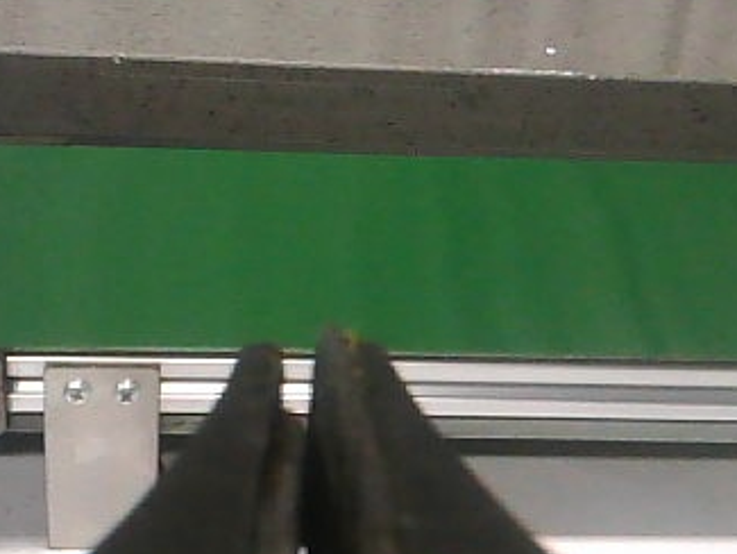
Operator: What's the camera depth reading for the spot at (425, 57) in cm? Digits only.
Robot: 51.5
Operator: What's the range from the camera to the green conveyor belt seen at (497, 255) in cm? Digits only.
Robot: 39.9
Operator: From the camera, how far is the spot at (116, 130) in cm? Digits only.
Robot: 49.8
